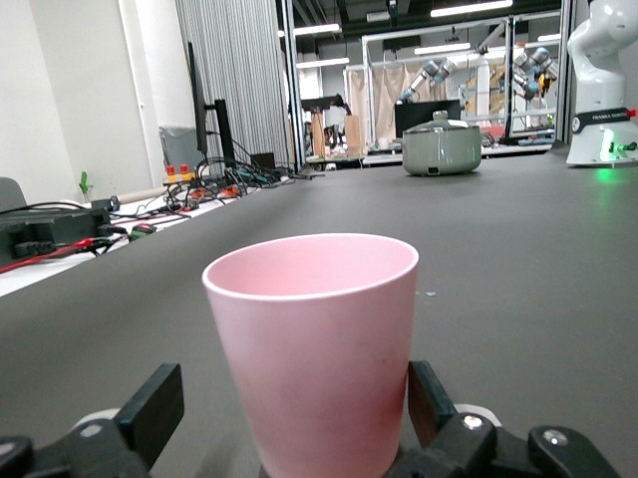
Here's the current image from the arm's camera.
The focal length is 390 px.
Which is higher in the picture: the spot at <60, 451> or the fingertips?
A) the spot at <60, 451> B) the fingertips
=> B) the fingertips
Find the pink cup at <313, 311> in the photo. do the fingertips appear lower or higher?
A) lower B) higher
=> A) lower
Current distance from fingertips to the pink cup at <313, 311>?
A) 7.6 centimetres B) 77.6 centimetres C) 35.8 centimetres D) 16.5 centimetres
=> A) 7.6 centimetres
